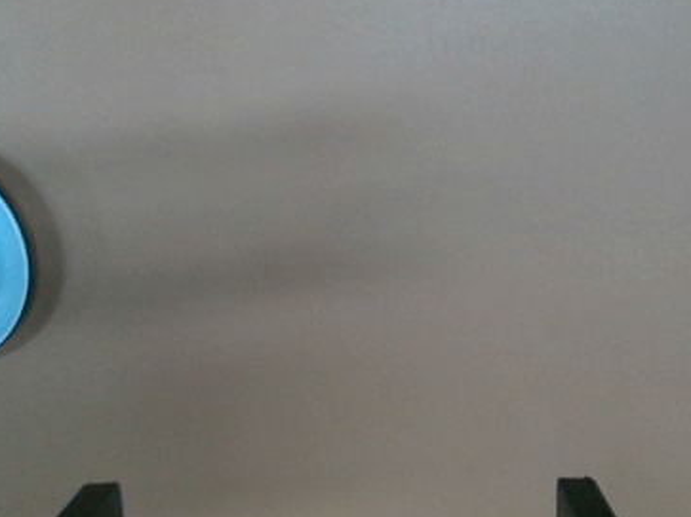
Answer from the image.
Depth estimate for pixel (522, 310), please. Measure in cm. Leave out the unit. 61.3
How far back from the lens is pixel (256, 194)? Measure in cm. Leave out the unit. 59.7
distance from camera to pixel (263, 483)? Measure in cm. Leave out the unit. 67.8
Distance of pixel (195, 240) from the lens? Measure in cm. Leave out the unit. 61.2
distance from camera to pixel (282, 316)? Measure in cm. Leave out the unit. 62.7
How far does the camera sit from pixel (257, 198)? Measure in cm. Leave out the unit. 59.8
How far back from the lens is pixel (189, 172)? Measure in cm. Leave out the unit. 59.5
what is distance between pixel (195, 240) and pixel (257, 198)
Measure in cm. Leave out the unit. 6.4
